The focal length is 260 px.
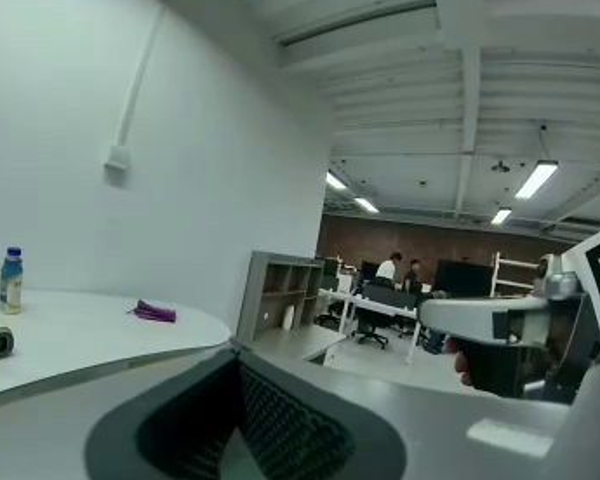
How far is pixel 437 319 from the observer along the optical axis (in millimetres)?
196

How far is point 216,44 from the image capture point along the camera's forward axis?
1.243m

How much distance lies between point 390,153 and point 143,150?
11.221 ft

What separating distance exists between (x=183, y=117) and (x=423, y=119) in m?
2.512

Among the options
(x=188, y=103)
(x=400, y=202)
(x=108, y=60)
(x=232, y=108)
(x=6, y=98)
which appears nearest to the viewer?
(x=6, y=98)

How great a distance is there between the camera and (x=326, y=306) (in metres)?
5.246

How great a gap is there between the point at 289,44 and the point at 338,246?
4.425 metres

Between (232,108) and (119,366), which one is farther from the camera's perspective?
(232,108)

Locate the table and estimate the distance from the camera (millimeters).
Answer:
(49, 357), 423 millimeters

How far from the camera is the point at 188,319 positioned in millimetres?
999

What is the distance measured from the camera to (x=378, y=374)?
3.169m

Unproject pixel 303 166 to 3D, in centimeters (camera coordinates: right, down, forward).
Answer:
(4.2, -63.1, 222.6)

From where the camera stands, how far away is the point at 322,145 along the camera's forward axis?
2475 mm

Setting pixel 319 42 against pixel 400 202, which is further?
pixel 400 202

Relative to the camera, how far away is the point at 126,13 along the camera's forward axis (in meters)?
0.769

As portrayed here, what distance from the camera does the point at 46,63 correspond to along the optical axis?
1.850 feet

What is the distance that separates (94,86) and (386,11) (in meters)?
1.735

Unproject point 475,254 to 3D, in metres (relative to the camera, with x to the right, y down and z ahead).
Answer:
(3.723, 0.337, 5.362)
